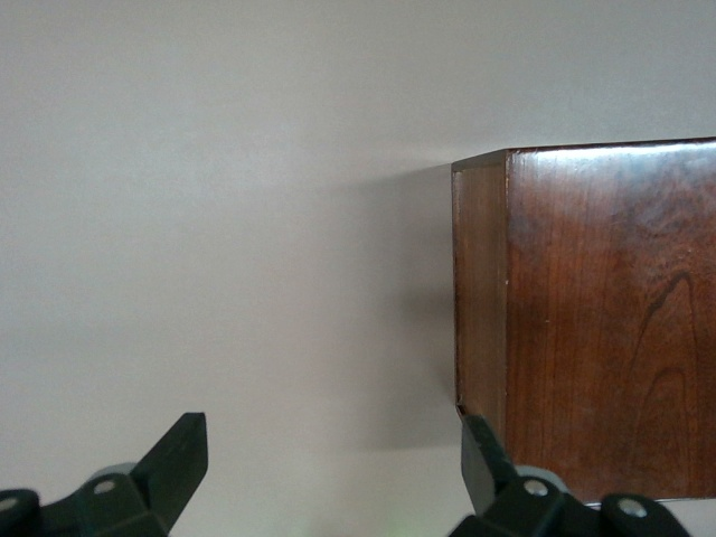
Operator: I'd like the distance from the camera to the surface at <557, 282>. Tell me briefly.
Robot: Close to 38.0 centimetres.
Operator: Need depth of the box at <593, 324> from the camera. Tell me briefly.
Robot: I'd say 38.8 centimetres.
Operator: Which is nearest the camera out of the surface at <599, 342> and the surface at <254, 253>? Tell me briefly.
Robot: The surface at <599, 342>, I think.
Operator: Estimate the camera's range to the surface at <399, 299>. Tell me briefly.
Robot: Its depth is about 60.2 centimetres.
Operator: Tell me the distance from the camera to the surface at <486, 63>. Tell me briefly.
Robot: Around 54.5 centimetres.
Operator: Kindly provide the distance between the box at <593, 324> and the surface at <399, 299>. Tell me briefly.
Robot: That's roughly 26.5 centimetres.
